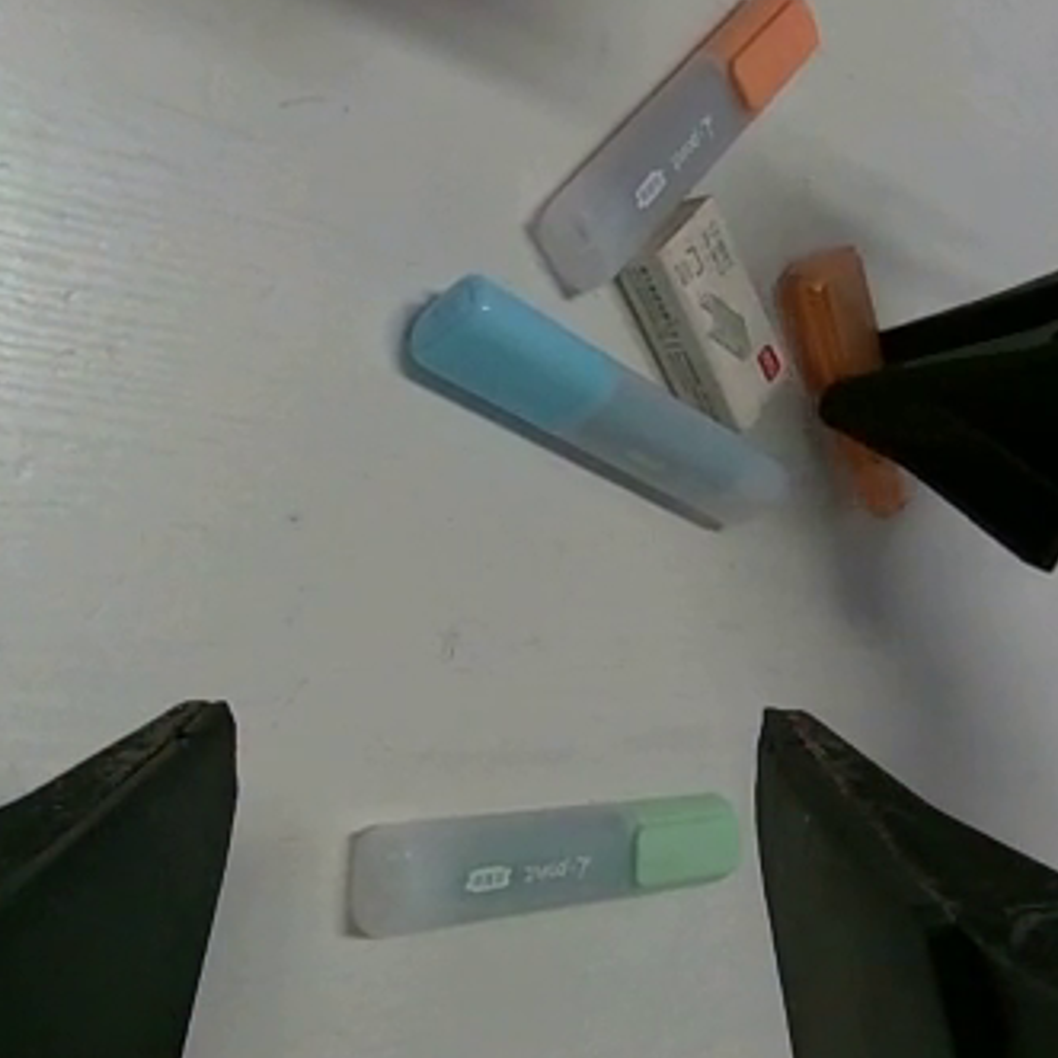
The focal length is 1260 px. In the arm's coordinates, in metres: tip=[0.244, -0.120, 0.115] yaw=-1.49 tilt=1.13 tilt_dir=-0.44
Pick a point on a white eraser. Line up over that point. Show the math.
White eraser: pixel (698, 308)
Where the gripper would land: (86, 693)
Error right in the picture ~ 0.148 m
Error up in the picture ~ 0.089 m
Picture right, in the arm's axes = (cos(yaw), sin(yaw)) = (cos(-1.49), sin(-1.49)) = (0.081, -0.997)
Picture up, in the arm's axes = (-sin(yaw), cos(yaw)) = (0.997, 0.081)
Move = error right * picture right + error up * picture up = 0.148 * (0.081, -0.997) + 0.089 * (0.997, 0.081) = (0.101, -0.140) m
New position = tip + move = (0.244, -0.120) + (0.101, -0.140) = (0.345, -0.260) m
Length of the move = sqrt(0.101**2 + (-0.140)**2) = 0.173 m
Lined up before moving (within 0.02 m)? 0.173 >= 0.02, so no
